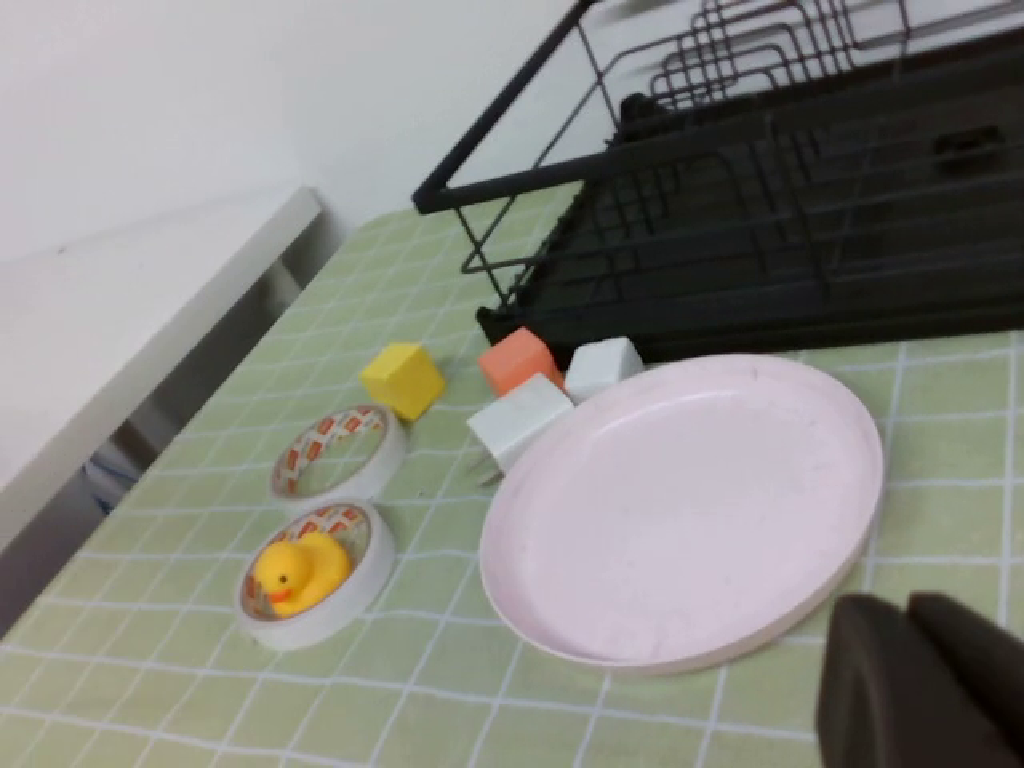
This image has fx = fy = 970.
The z-distance from the camera to the yellow block @ 404,380 is 596 mm.
The z-distance from the camera to the tape roll @ 368,480 is 561 mm.
The z-distance from the camera to the rack is 575 mm.
The z-distance from the camera to the orange block @ 520,356 is 540 mm.
